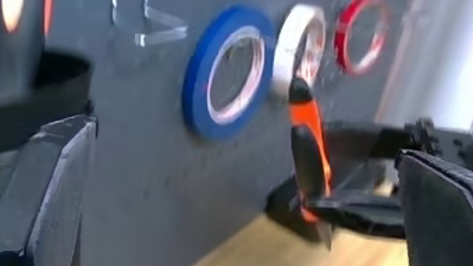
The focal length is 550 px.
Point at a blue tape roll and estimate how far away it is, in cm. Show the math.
Location: (238, 24)
Edges: (204, 136), (255, 8)
Apparent size = √((255 − 204)² + (136 − 8)²) = 138 px
Actual size ≈ 11.4 cm
Depth = focal length × actual size / apparent size = 550 × 11.4 / 138 = 45.4 cm
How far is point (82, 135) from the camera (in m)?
0.114
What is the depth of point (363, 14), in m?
0.671
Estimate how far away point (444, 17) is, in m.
0.941
